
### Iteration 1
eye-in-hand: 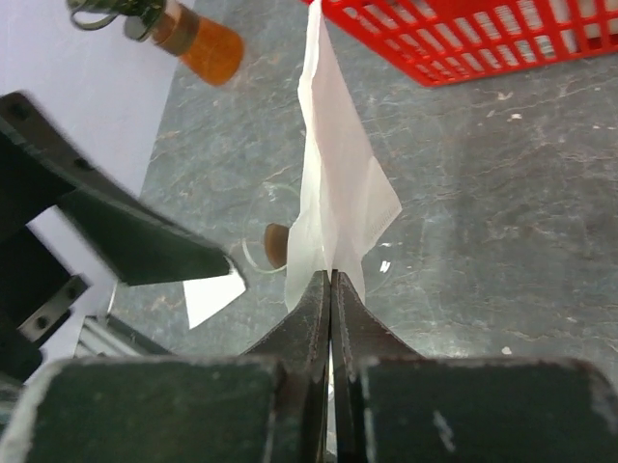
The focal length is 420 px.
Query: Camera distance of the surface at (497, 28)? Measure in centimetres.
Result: 29 cm.
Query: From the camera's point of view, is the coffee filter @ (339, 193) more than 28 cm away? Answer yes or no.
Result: No
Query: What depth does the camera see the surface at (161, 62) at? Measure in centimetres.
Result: Approximately 80 cm.

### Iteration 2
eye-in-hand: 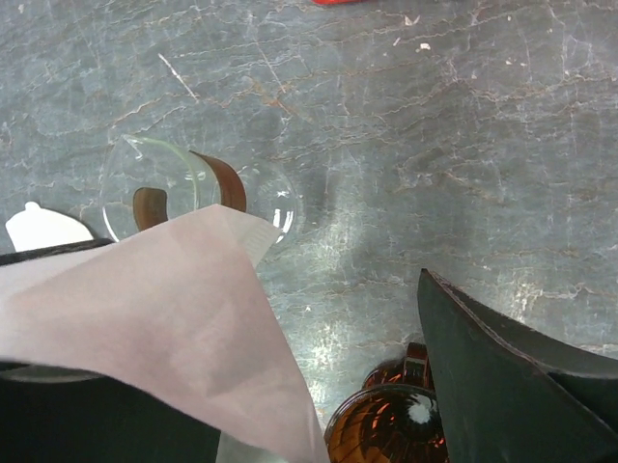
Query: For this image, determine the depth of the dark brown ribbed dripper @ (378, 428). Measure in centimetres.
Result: Its depth is about 31 cm.
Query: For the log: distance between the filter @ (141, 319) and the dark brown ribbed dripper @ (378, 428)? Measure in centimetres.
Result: About 27 cm.

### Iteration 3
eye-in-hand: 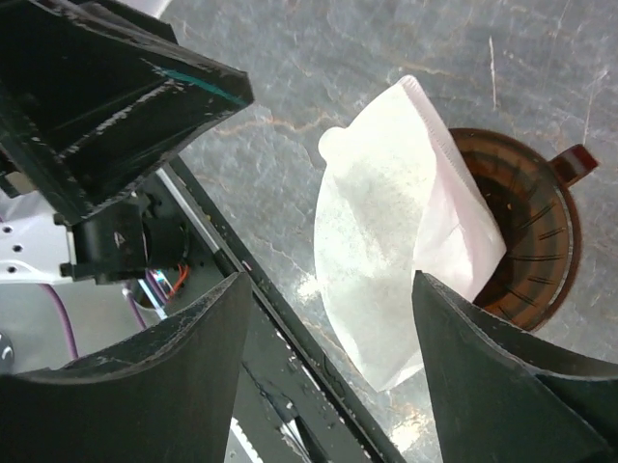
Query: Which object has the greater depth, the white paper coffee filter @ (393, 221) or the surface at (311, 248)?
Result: The surface at (311, 248) is farther.
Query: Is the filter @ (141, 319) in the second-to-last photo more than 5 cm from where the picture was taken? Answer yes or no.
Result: Yes
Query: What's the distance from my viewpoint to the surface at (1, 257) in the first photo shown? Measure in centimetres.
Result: Around 20 cm.
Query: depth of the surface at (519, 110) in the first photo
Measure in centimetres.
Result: Depth: 36 cm.
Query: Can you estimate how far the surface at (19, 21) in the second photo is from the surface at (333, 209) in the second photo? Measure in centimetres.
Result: Best guess: 43 cm.
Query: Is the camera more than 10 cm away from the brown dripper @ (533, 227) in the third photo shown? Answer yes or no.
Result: Yes
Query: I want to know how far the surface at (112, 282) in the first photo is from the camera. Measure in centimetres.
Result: 80 cm or so.
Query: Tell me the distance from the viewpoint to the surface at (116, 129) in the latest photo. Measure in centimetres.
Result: Estimated at 15 cm.
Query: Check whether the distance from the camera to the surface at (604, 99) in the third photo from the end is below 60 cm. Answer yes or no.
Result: Yes
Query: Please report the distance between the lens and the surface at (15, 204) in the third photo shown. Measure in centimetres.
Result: 67 cm, roughly.
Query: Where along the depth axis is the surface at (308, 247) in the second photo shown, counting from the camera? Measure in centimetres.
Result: 36 cm or so.
